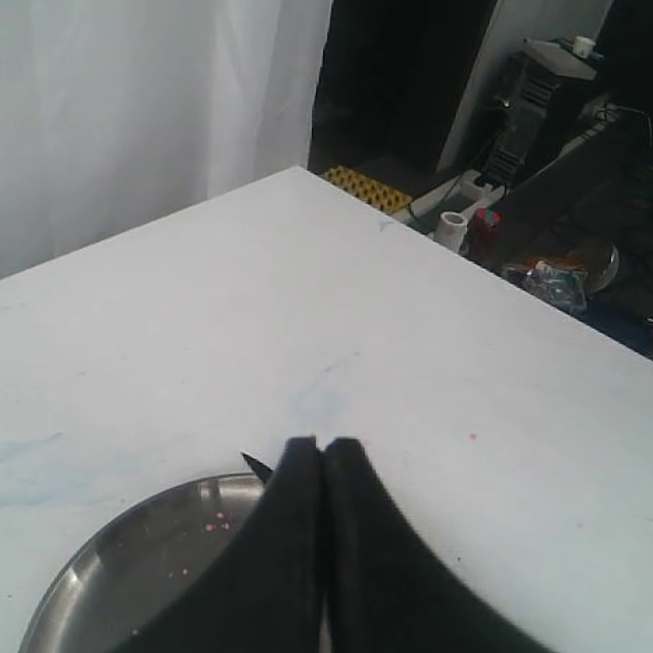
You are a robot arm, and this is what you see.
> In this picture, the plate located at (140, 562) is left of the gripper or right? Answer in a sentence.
From the hand's current position, the plate located at (140, 562) is to the left.
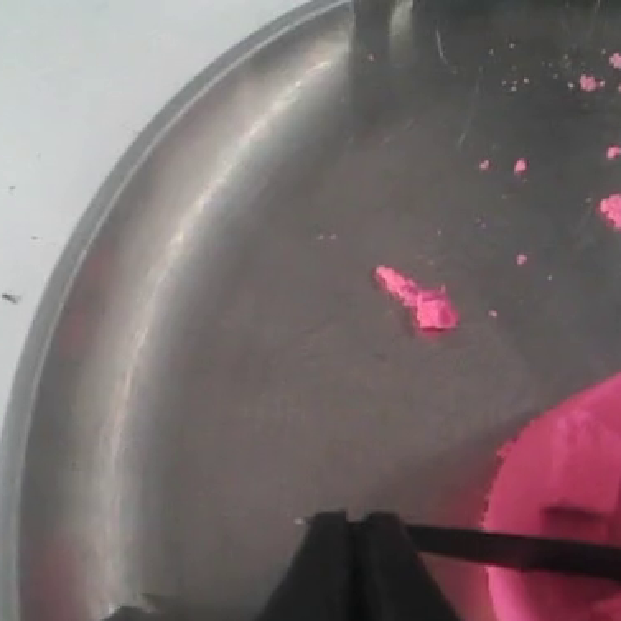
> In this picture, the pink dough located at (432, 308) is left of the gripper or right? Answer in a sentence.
From the hand's current position, the pink dough located at (432, 308) is to the right.
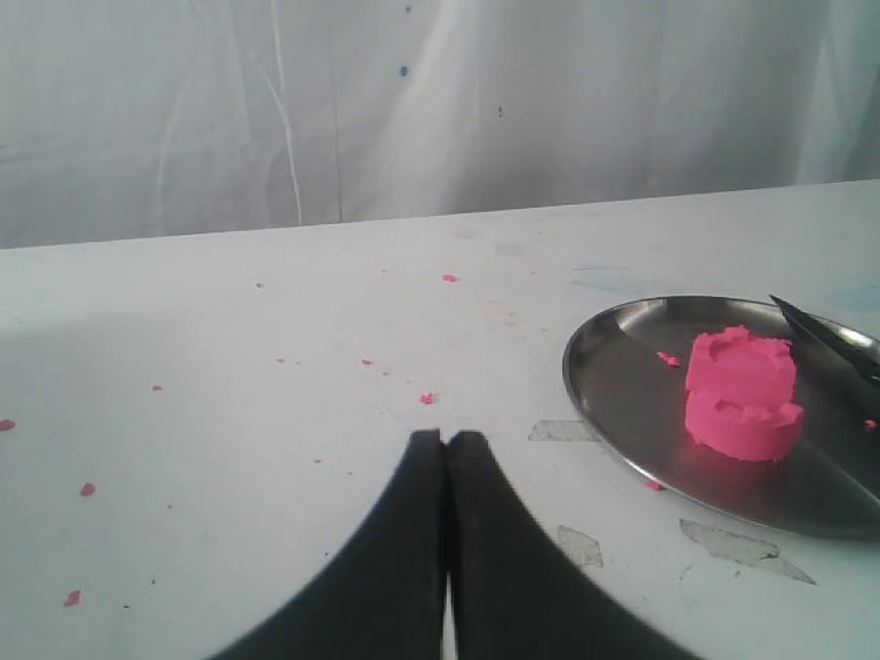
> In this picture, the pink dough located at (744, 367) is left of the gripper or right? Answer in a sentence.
From the hand's current position, the pink dough located at (744, 367) is to the right.
